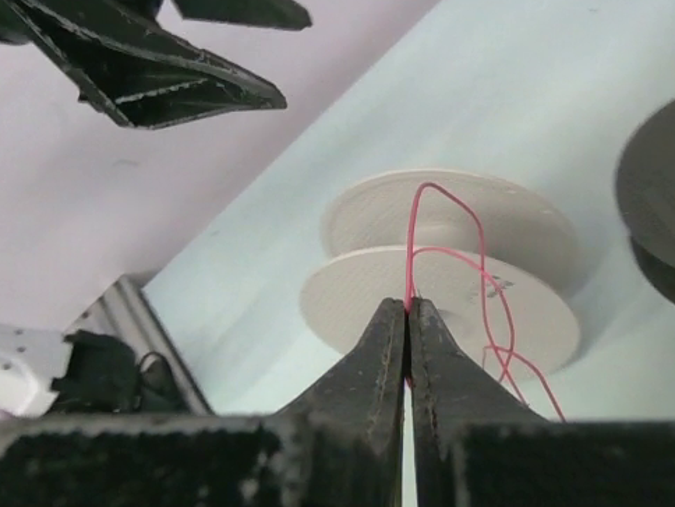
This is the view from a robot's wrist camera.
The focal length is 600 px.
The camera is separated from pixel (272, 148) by 93.3 centimetres.
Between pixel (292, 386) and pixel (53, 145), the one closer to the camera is pixel (292, 386).
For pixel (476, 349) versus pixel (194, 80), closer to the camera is pixel (194, 80).
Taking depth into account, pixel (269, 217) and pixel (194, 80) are 50.7 centimetres apart.
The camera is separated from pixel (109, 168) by 82.8 centimetres.
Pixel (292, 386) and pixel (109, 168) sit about 41.5 centimetres from each other.
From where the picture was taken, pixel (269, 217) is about 79.3 centimetres away.
